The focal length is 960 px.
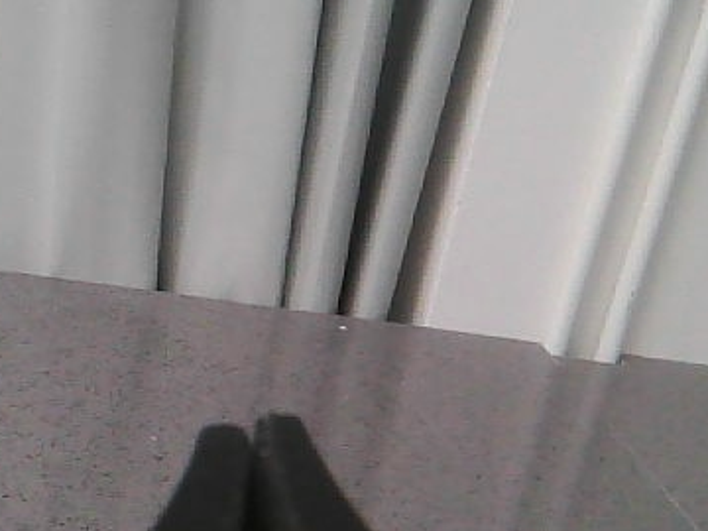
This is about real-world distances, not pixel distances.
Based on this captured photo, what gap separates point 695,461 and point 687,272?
21.6cm

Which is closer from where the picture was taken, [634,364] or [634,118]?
[634,118]

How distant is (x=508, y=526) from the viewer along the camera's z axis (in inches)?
23.44

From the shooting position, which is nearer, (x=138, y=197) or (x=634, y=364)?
(x=138, y=197)

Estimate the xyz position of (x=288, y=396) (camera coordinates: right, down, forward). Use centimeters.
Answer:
(-4.7, 9.3, 68.9)

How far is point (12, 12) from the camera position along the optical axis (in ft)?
2.480

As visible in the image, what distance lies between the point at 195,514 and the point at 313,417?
1.909 ft

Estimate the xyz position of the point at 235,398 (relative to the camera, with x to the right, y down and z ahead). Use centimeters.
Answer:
(-8.3, 9.2, 66.9)

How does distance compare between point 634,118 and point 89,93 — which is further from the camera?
point 634,118

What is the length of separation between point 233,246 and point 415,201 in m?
0.164

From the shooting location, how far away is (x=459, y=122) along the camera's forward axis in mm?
834

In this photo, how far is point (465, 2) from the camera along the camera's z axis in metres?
0.792

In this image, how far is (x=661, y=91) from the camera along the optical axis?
0.829 meters

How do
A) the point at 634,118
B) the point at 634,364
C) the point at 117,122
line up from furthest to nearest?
the point at 634,364, the point at 634,118, the point at 117,122

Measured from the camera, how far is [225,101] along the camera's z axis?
0.791m

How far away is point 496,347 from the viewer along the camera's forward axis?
0.864 metres

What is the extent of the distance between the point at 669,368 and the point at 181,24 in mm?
529

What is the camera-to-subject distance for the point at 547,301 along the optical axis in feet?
2.900

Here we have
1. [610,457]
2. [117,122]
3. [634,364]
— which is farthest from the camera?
[634,364]

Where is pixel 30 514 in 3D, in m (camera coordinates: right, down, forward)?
(-0.170, 0.131, 0.499)

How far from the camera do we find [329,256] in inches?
33.08

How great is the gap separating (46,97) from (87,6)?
87 mm

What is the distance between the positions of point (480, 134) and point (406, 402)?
0.798 ft
